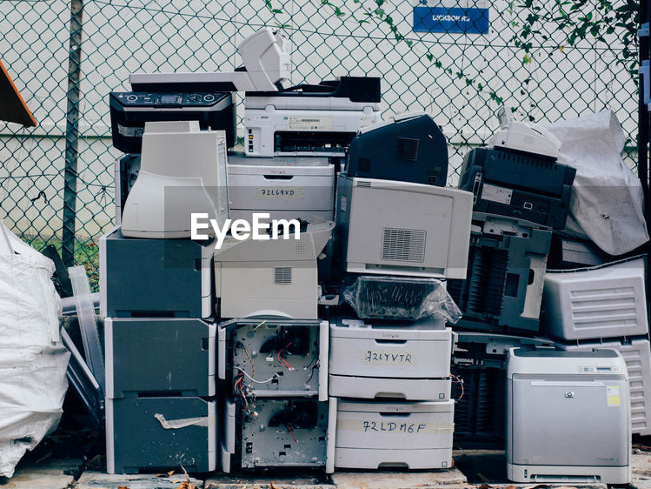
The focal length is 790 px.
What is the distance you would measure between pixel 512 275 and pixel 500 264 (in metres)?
0.08

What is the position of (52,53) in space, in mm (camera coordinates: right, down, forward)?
(-2004, -1402, 5765)

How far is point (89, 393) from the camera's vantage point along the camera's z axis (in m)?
3.56

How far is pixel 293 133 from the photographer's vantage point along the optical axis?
357 centimetres

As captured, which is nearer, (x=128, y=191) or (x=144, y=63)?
(x=128, y=191)

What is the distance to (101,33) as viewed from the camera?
5.76 metres

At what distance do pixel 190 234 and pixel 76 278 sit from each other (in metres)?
0.76

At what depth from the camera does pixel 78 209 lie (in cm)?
573

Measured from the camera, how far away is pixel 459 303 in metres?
3.71

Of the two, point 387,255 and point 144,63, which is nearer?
point 387,255

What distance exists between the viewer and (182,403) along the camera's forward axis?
3.23 meters

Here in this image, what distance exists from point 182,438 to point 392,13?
10.1 ft

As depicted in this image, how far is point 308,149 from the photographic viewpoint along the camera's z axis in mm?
3611

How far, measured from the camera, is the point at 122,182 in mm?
3486

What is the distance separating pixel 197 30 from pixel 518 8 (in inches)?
86.2

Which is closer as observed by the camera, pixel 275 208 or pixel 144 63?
pixel 275 208

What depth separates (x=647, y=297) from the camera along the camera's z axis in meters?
4.09

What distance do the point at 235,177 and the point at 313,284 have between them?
23.8 inches

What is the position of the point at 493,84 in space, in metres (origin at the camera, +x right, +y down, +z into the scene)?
(1.17, -1.11, 5.46)

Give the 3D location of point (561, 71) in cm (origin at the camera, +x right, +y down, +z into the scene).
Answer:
(157, -115, 521)

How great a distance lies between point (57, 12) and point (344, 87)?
316 cm
